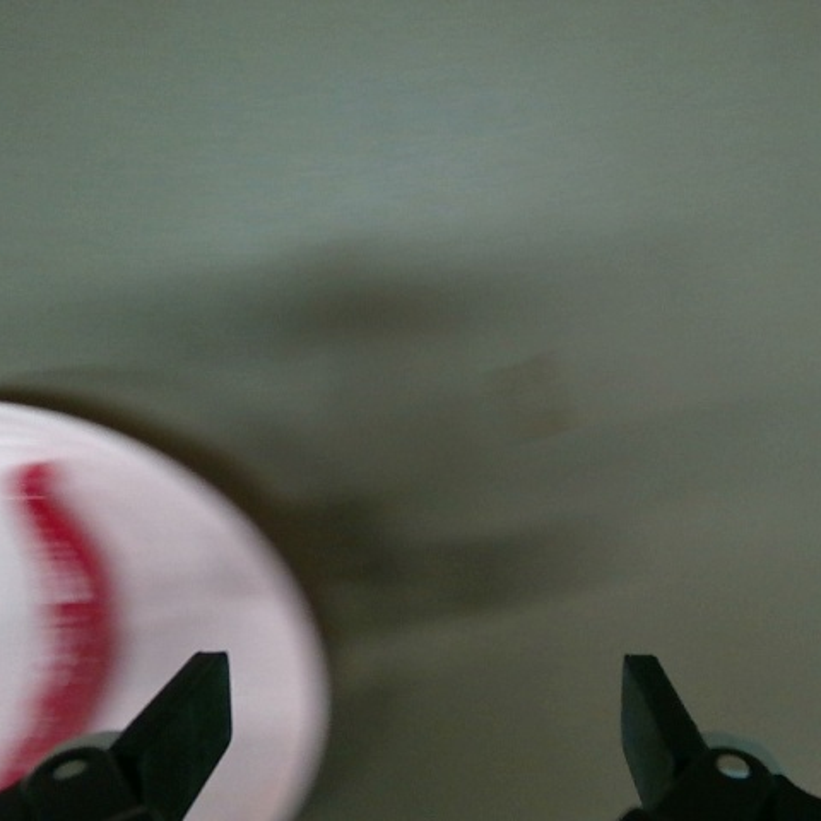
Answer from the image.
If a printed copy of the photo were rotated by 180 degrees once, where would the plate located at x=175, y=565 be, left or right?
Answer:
right
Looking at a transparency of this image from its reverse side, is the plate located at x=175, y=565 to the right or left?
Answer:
right
